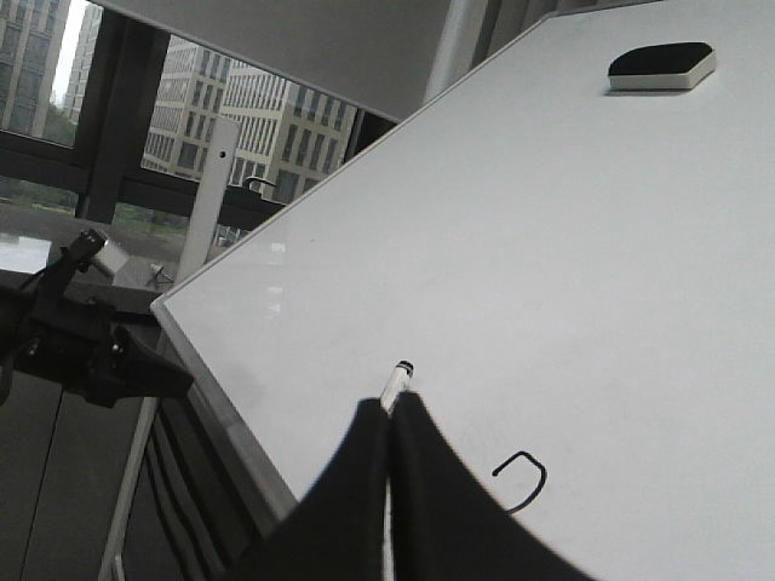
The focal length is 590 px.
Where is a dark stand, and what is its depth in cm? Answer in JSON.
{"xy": [86, 344], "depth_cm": 43.5}
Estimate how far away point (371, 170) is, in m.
0.92
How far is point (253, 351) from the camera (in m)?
0.65
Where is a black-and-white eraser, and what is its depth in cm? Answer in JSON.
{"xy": [660, 68], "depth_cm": 66.6}
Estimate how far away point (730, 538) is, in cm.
29.6
